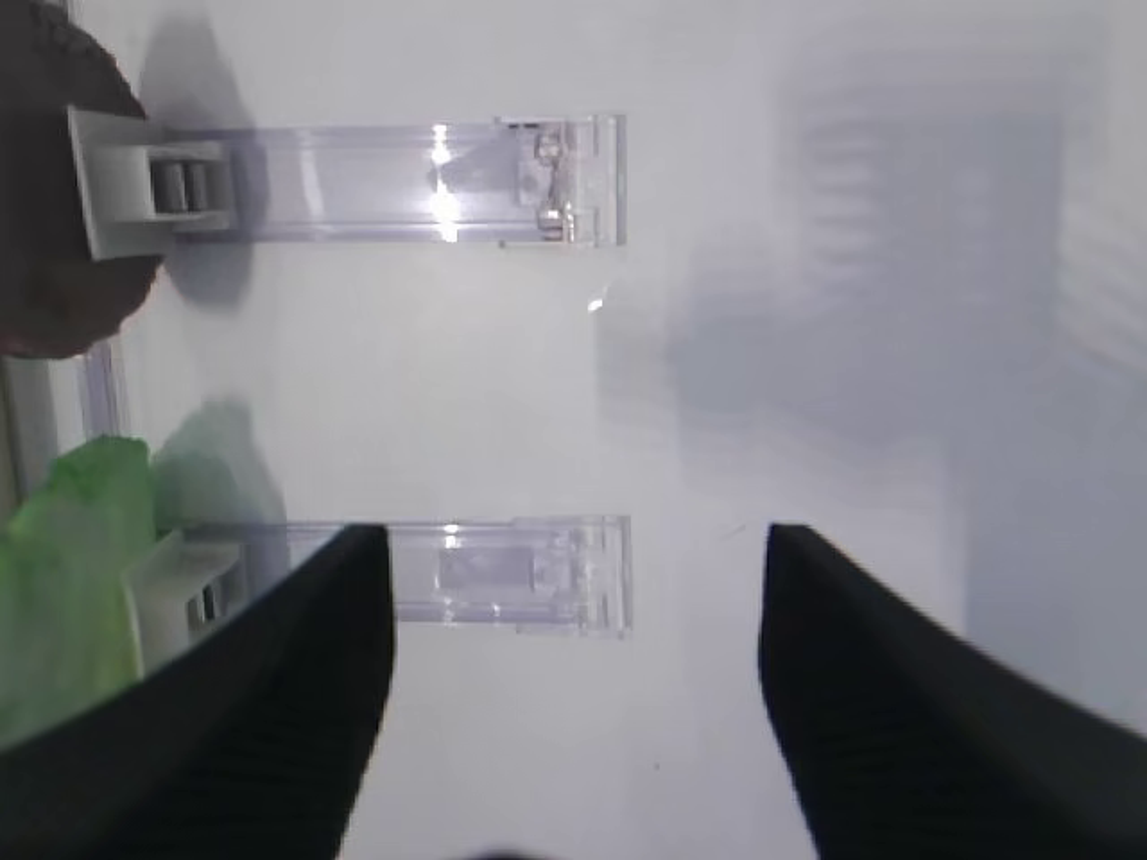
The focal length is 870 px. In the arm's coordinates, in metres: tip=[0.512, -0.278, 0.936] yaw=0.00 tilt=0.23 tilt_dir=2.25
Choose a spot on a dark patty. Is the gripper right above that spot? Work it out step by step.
Dark patty: at (54, 199)
Spot straight below the gripper: (644, 387)
Gap right in the picture ≈ -0.142 m
Gap up in the picture ≈ 0.053 m
Picture right, in the arm's axes = (cos(yaw), sin(yaw)) = (cos(0.00), sin(0.00)) = (1.000, 0.000)
Picture up, in the arm's axes = (-sin(yaw), cos(yaw)) = (0.000, 1.000)
Move = gap right × picture right + gap up × picture up = -0.142 × (1.000, 0.000) + 0.053 × (0.000, 1.000) = (-0.142, 0.053) m
New position = tip + move = (0.512, -0.278) + (-0.142, 0.053) = (0.370, -0.225) m
Length of the move = √((-0.142)² + 0.053²) = 0.152 m
Lined up (within 0.02 m)? 0.152 ≥ 0.02, so no
